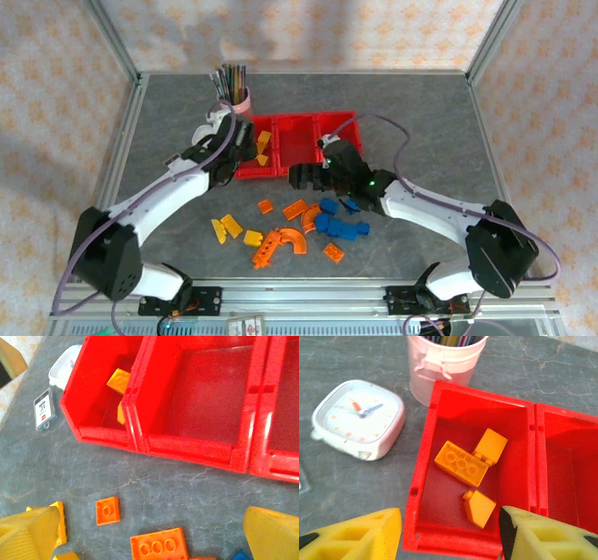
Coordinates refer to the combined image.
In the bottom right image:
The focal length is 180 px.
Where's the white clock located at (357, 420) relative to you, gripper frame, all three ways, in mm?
left by 111 mm; up by 6 mm; forward by 145 mm
